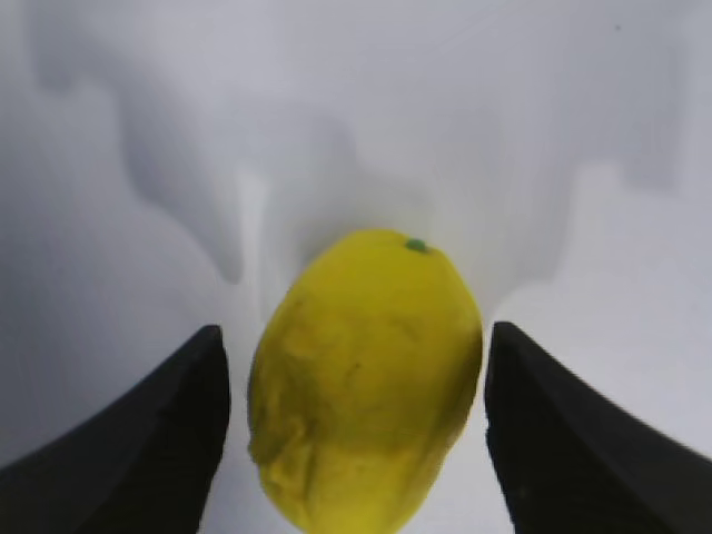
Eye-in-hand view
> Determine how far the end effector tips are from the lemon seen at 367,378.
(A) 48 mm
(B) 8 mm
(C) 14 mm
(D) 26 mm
(D)
